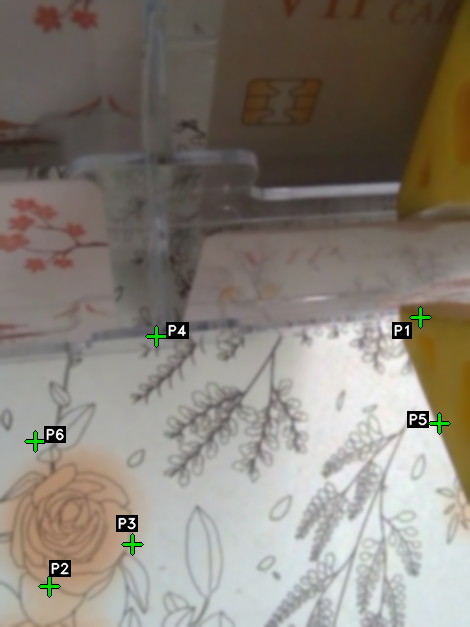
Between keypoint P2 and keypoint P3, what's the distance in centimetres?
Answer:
approx 1.9 cm
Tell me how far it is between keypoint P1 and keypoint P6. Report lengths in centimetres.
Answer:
roughly 8.6 cm
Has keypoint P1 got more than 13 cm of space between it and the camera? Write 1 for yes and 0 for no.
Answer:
0
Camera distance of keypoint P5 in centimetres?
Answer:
It's 7.8 cm away.
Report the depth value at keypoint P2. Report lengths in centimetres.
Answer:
Somewhere near 12.0 cm.
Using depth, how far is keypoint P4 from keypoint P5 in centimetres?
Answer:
Straight line: 6.6 cm.
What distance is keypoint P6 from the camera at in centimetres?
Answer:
Maybe 11.8 cm.
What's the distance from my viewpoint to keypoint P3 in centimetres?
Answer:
Maybe 12.3 cm.
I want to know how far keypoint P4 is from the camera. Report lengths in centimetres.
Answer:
I'd estimate 12.2 cm.
